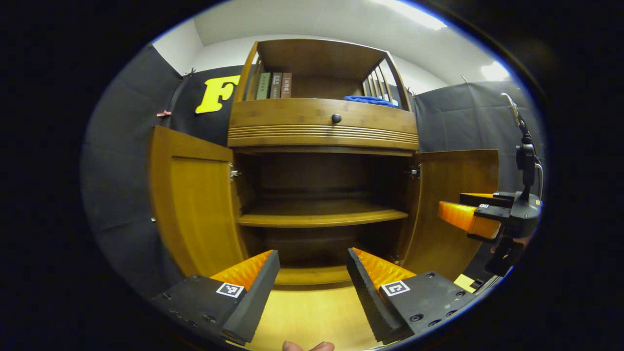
Of the two, the folded blue cloth at (371, 101) and the point at (197, 87), the one nearest the camera is the folded blue cloth at (371, 101).
The range from the camera to the round black knob at (337, 118) is 36.3 cm.
The range from the camera to the point at (414, 134) is 39.4 cm.
